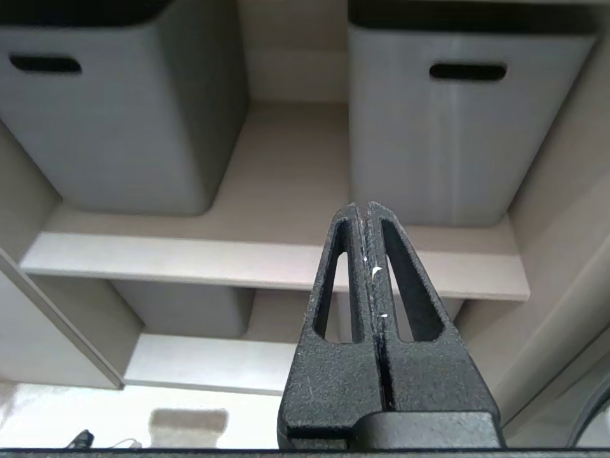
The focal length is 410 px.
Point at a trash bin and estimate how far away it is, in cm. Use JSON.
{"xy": [464, 67], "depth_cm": 42.2}
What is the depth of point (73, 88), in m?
0.457
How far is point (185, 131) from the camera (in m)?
0.522
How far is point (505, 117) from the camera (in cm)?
45.5
